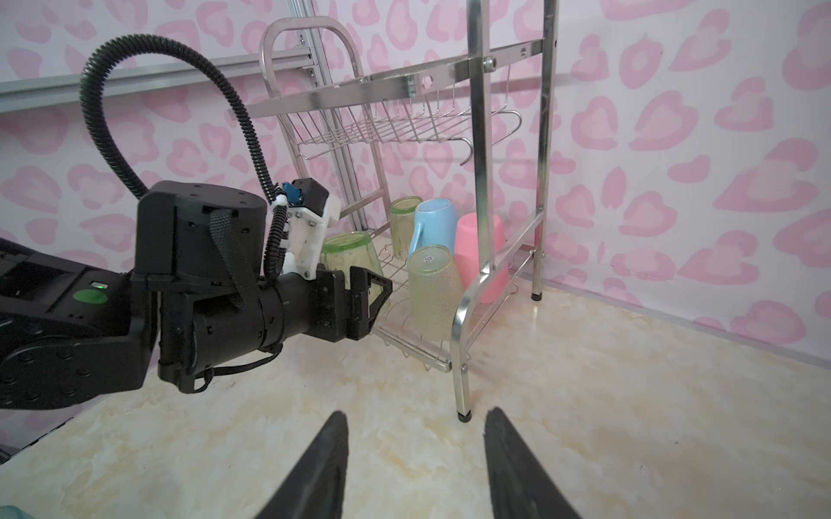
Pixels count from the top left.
the upside-down green cup located at (349, 254) offset left or right of the gripper	3 inches to the left
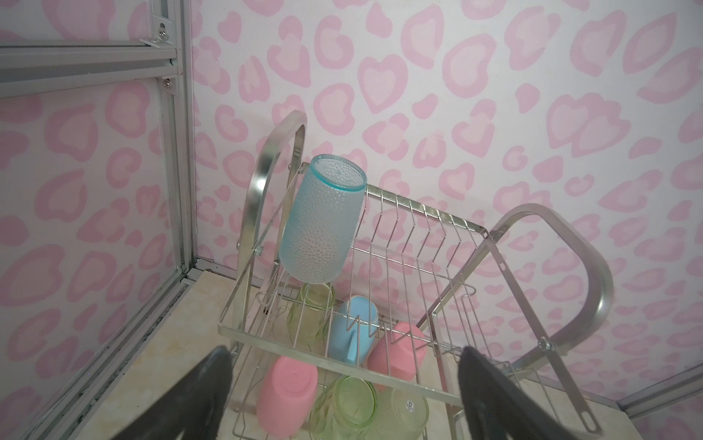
the chrome dish rack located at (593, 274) offset left or right of the gripper	9 inches to the right
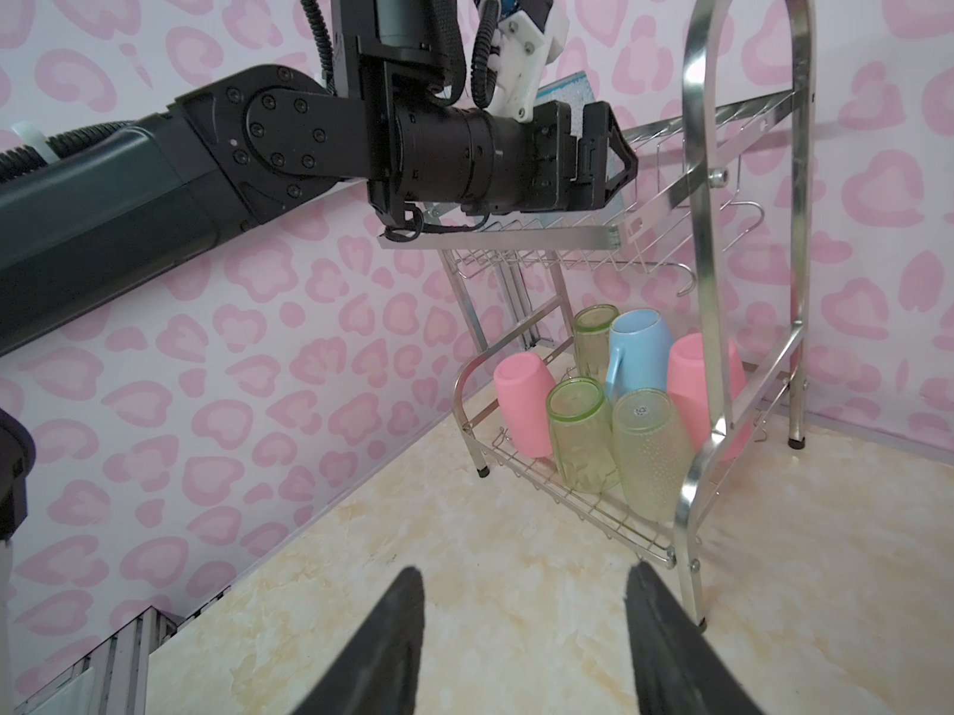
the dotted green cup located at (652, 453) offset left or right of the gripper	5 inches to the right
